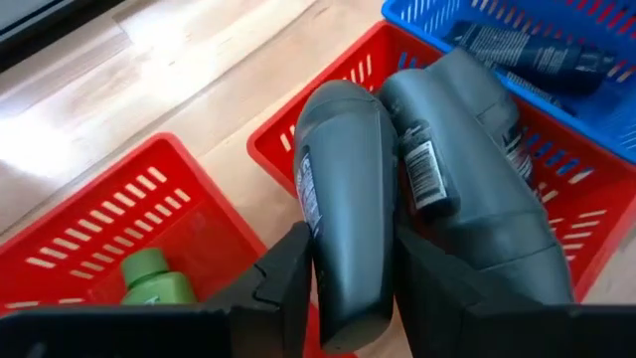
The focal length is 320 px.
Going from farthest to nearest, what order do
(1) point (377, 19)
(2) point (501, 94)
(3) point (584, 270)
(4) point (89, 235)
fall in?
(1) point (377, 19), (4) point (89, 235), (2) point (501, 94), (3) point (584, 270)

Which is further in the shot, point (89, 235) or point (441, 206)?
point (89, 235)

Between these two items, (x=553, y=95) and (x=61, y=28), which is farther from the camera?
(x=61, y=28)

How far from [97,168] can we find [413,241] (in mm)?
231

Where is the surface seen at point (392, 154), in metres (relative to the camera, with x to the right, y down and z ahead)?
(0.025, -0.010, 0.111)

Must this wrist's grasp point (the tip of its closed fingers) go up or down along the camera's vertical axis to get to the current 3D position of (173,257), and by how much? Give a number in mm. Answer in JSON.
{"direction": "down", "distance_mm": 27}

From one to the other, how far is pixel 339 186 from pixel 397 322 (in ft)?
0.39

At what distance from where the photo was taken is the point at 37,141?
238 millimetres

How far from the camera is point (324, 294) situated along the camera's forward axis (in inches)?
3.39

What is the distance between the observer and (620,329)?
0.04 metres

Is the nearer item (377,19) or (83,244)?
(83,244)

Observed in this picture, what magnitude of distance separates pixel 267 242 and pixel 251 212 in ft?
0.07

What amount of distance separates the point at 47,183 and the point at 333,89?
0.22 meters

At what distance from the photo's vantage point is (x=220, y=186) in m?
0.22

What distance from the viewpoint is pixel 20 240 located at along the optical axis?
0.486ft

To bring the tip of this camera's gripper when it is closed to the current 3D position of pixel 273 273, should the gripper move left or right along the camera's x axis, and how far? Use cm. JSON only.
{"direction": "left", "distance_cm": 2.0}

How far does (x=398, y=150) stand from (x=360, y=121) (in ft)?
0.10

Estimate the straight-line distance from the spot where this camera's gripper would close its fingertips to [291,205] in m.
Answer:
0.10

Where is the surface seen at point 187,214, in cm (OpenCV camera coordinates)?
(-8.6, 2.0, 20.6)

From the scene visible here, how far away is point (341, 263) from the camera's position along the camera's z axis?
0.282ft

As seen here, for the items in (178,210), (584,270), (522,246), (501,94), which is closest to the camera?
(522,246)

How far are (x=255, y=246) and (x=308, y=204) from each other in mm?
48

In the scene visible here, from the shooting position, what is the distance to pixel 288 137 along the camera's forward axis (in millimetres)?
174

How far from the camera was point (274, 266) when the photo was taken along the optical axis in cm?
7.4

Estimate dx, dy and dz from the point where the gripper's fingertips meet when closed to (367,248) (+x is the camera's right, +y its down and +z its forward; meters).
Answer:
(0.002, -0.001, -0.023)

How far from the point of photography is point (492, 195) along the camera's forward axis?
0.370ft

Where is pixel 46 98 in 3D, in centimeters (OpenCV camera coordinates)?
(-21.8, -6.7, 25.3)
